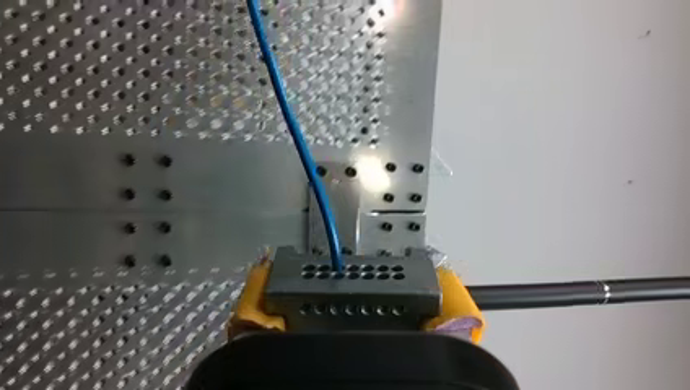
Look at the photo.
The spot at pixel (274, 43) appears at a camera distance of 45 cm.
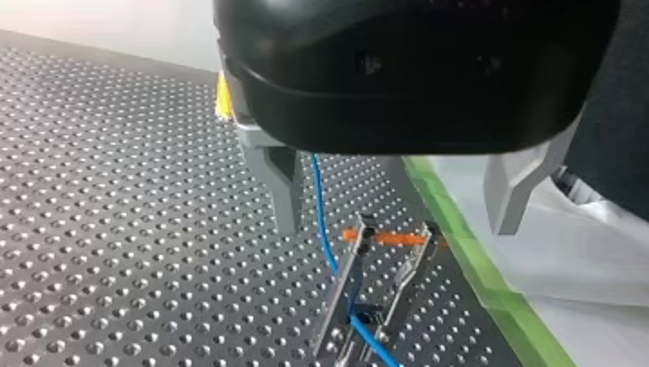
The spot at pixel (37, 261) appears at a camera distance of 37 cm.
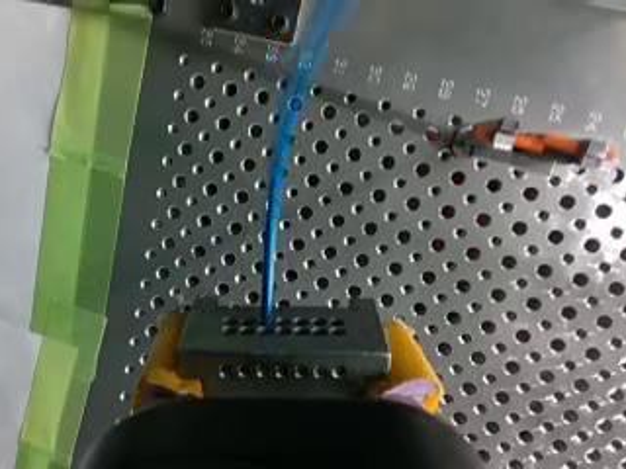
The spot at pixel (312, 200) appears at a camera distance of 35 cm.
